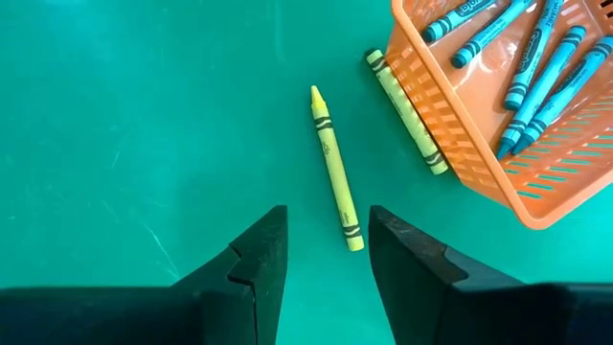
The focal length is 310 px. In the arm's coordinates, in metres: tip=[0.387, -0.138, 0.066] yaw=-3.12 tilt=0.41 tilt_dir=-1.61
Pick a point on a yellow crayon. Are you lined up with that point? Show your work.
Yellow crayon: pixel (354, 239)
Where the gripper would land: (319, 210)
Gap right in the picture ≈ 0.019 m
Gap up in the picture ≈ -0.014 m
Picture right, in the arm's axes = (cos(yaw), sin(yaw)) = (cos(-3.12), sin(-3.12)) = (-1.000, -0.022)
Picture up, in the arm's axes = (-sin(yaw), cos(yaw)) = (0.022, -1.000)
Move = gap right * picture right + gap up * picture up = 0.019 * (-1.000, -0.022) + (-0.014) * (0.022, -1.000) = (-0.019, 0.014) m
Goal = tip + move = (0.387, -0.138) + (-0.019, 0.014) = (0.368, -0.124) m
Distance to move = sqrt((-0.019)^2 + 0.014^2) = 0.024 m
Lined up (within 0.02 m)? 0.024 >= 0.02, so no
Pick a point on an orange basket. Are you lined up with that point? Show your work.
Orange basket: pixel (548, 178)
Where the gripper would land: (319, 210)
Gap right in the picture ≈ 0.104 m
Gap up in the picture ≈ 0.018 m
Picture right, in the arm's axes = (cos(yaw), sin(yaw)) = (cos(-3.12), sin(-3.12)) = (-1.000, -0.022)
Picture up, in the arm's axes = (-sin(yaw), cos(yaw)) = (0.022, -1.000)
Move = gap right * picture right + gap up * picture up = 0.104 * (-1.000, -0.022) + 0.018 * (0.022, -1.000) = (-0.104, -0.020) m
Goal = tip + move = (0.387, -0.138) + (-0.104, -0.020) = (0.283, -0.158) m
Distance to move = sqrt((-0.104)^2 + (-0.020)^2) = 0.106 m
Lined up (within 0.02 m)? 0.106 >= 0.02, so no
